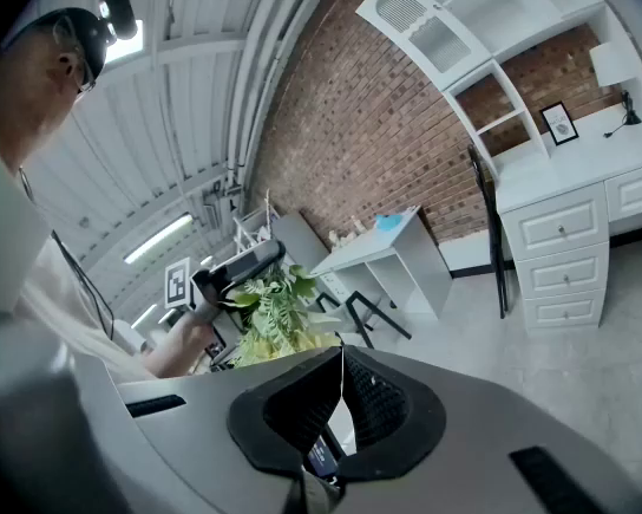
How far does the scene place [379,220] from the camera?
1.567 m

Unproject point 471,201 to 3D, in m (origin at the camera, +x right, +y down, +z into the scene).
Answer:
(1.020, -0.393, 0.943)

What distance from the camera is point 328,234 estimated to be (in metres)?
2.344

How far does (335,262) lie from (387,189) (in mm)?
802

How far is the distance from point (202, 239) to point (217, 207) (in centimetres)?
113.4

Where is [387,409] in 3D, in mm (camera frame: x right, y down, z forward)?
(28, 68, 60)

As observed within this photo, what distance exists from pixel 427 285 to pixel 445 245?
16.62 inches

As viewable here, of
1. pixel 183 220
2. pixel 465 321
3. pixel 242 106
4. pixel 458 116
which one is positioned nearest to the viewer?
pixel 458 116

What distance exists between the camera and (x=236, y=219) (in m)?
2.647

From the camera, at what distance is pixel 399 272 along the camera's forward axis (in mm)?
1405

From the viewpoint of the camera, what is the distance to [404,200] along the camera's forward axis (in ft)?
4.367

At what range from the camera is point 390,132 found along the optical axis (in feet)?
3.524

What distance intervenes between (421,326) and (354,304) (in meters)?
0.644

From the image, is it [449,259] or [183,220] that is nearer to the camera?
[449,259]

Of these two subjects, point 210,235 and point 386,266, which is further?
point 210,235

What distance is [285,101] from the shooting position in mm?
1476

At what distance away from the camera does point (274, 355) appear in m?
0.185

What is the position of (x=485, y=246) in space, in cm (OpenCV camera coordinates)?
(119.7, -8.6, 98.5)

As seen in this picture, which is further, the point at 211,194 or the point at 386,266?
the point at 211,194

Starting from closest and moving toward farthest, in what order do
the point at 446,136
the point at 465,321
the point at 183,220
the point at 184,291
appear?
the point at 184,291 → the point at 446,136 → the point at 465,321 → the point at 183,220

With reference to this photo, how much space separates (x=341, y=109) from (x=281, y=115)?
2.646 feet

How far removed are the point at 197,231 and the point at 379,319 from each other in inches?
158.41

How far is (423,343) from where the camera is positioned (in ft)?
3.474
